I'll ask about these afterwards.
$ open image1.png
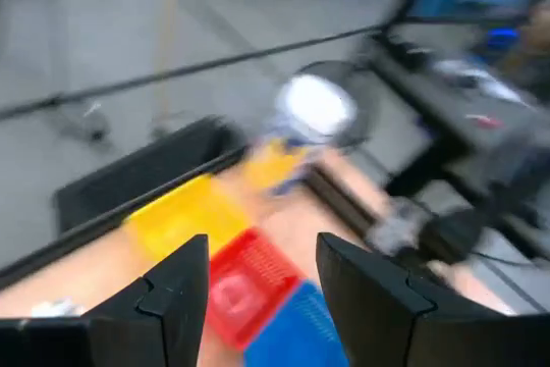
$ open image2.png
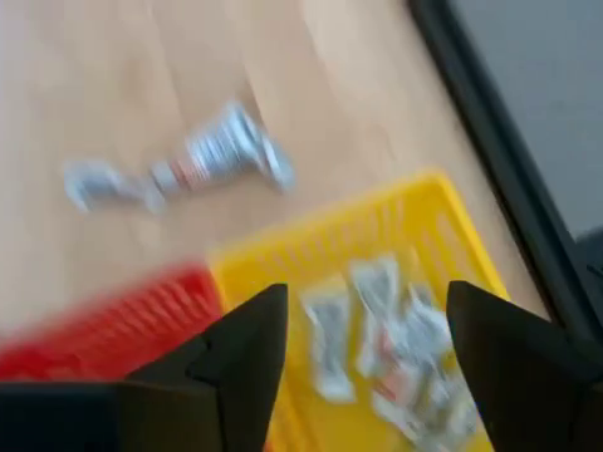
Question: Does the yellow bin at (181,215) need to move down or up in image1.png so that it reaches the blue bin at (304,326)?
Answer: down

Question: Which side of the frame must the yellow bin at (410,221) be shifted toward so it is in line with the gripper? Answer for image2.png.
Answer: left

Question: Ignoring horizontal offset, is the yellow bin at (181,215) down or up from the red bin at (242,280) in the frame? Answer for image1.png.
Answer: up

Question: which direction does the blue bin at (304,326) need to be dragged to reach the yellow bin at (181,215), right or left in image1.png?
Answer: left

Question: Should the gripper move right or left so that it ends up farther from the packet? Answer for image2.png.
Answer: right

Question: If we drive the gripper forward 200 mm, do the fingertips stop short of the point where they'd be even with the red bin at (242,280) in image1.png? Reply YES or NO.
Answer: YES.

